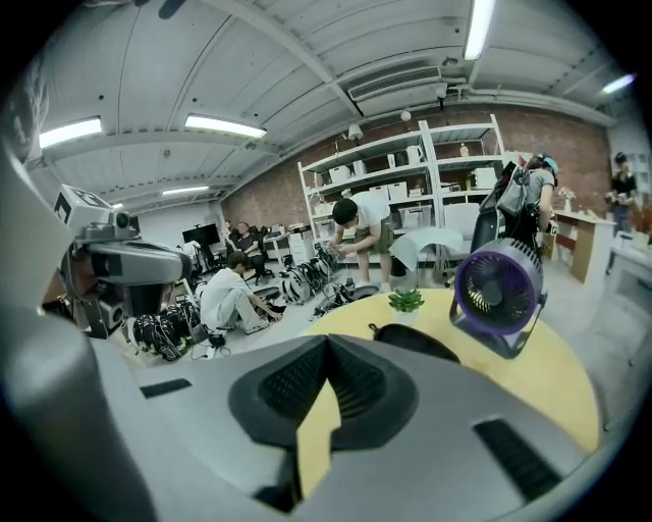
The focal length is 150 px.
what is distance of the point located at (x=413, y=342) to the camera
In metres, please. Just the number. -> 0.24
What's the camera's distance to the spot at (x=302, y=139) in metres? Just the number. -> 2.82
Between the spot at (x=372, y=224) and the spot at (x=382, y=166), which is at greater depth? -> spot at (x=382, y=166)
how far away is the spot at (x=342, y=162) from the camera in this shot
In metres, please. Just the number. -> 2.32
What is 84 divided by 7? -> 84 divided by 7 is 12.
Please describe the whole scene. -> A robot gripper reaches over a round yellow table that holds a small green potted plant, a purple fan and a dark bag-like item. Behind it is a workshop-like room with white shelves against a brick wall. Several people are around the room, some of them bending or crouching near cables and gear on the floor.
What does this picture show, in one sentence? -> It shows a wide-angle view past a robot gripper of a yellow table with a plant and a purple fan, in a busy workroom with people and shelves.
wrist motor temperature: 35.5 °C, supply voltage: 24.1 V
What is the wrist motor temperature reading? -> 35.5 °C
